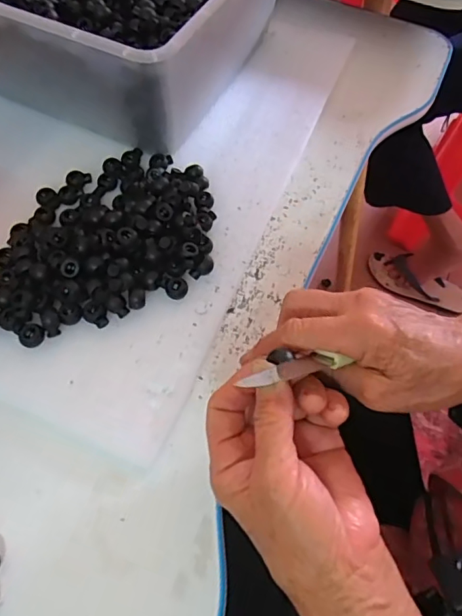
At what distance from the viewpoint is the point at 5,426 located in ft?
1.220

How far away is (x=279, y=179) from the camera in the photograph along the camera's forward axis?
1.532ft

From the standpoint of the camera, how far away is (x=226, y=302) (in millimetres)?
409

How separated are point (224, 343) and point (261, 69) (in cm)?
33.9

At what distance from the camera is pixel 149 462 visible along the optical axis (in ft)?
1.184

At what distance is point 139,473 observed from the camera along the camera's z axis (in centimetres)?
35.8

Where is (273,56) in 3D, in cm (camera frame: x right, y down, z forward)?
(5.1, -30.1, 54.4)

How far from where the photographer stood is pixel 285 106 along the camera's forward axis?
1.646 ft

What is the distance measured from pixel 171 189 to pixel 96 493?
0.240 m

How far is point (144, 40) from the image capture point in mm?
393

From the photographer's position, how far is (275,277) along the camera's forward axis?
0.426 metres

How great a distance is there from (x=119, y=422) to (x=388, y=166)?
2.513 feet

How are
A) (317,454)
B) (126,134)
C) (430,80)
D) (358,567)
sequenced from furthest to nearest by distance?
(430,80) → (126,134) → (317,454) → (358,567)

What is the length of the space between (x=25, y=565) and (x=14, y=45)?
38.9cm

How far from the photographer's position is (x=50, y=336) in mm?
389

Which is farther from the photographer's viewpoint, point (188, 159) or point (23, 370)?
point (188, 159)

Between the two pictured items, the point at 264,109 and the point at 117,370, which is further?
the point at 264,109

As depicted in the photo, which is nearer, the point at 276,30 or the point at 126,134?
the point at 126,134

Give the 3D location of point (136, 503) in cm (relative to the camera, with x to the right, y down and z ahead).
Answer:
(-6.1, 12.6, 35.3)

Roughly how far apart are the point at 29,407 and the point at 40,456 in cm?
3.5

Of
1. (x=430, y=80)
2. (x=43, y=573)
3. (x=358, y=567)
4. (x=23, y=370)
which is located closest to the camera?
(x=358, y=567)

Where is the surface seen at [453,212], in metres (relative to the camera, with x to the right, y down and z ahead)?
(0.461, -0.198, 0.972)

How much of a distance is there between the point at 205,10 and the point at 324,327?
0.862 feet
